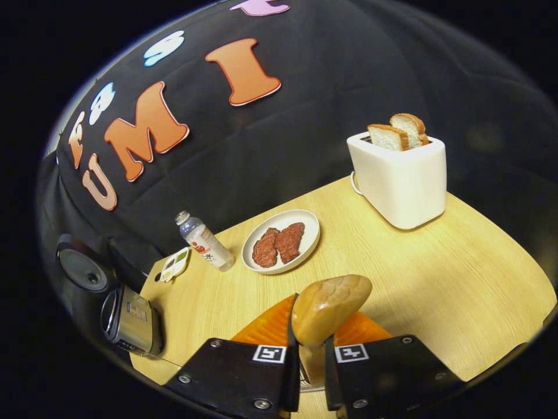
Q: Let me know the depth of the surface at <182, 171>.
A: 608 mm.
Q: Could you estimate how far the surface at <386, 106> is from the camera?
A: 469 mm.
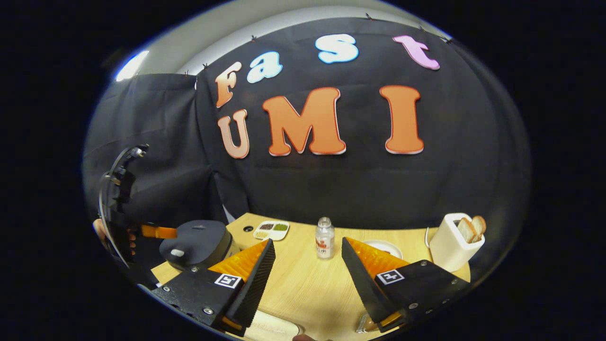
Q: Let me know the depth of the surface at <277, 81>.
A: 578 mm.
Q: Could you estimate how far the surface at <274, 192> is from the camera?
A: 774 mm.
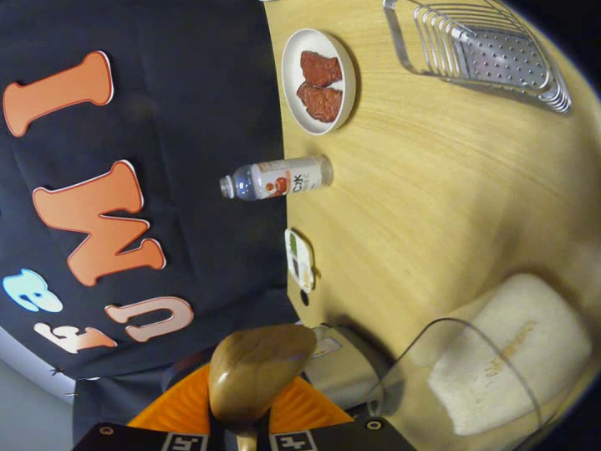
Q: Let me know the depth of the surface at <332, 221>.
A: 576 mm.
Q: Could you estimate how far the surface at <231, 316> is from the camera?
A: 1071 mm.
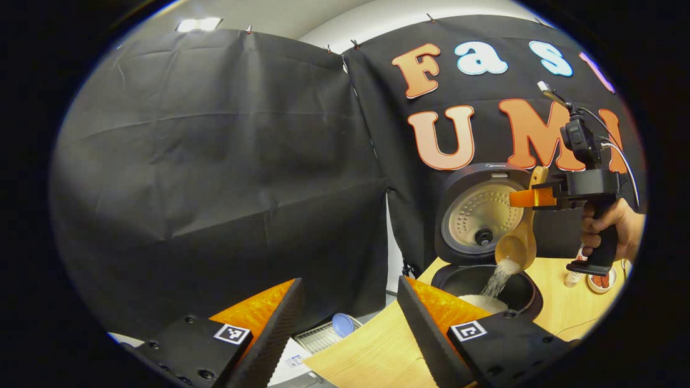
Q: Let me know the depth of the surface at <407, 105>.
A: 916 mm.
Q: Could you estimate how far the surface at <387, 178> is from the camera?
A: 1130 mm.
